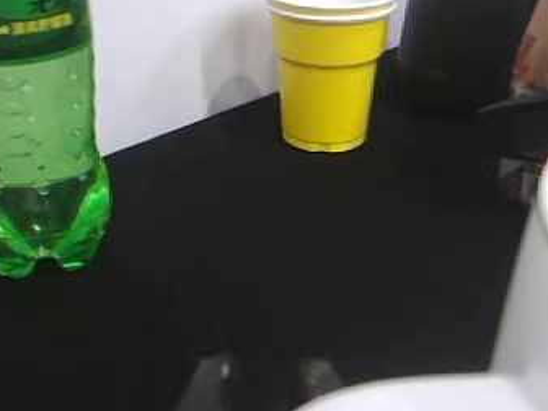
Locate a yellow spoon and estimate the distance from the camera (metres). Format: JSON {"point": null, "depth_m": null}
